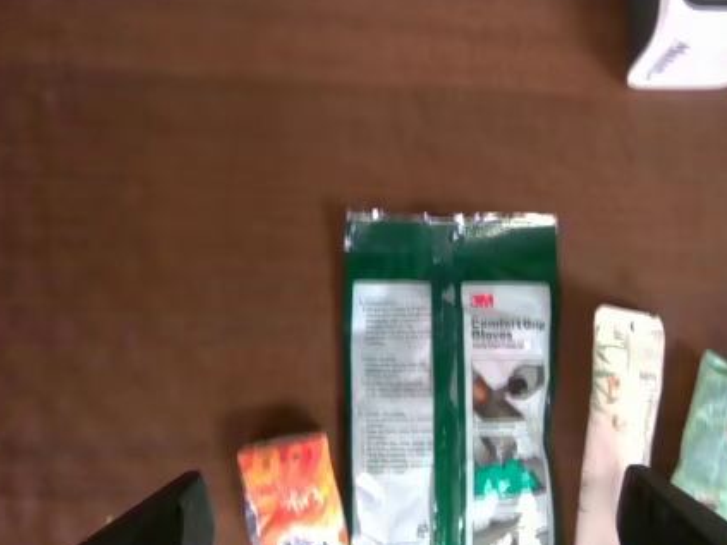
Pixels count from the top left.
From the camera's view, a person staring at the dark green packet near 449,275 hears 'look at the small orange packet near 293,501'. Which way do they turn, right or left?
left
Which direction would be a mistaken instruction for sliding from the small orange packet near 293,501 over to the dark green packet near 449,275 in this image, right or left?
left
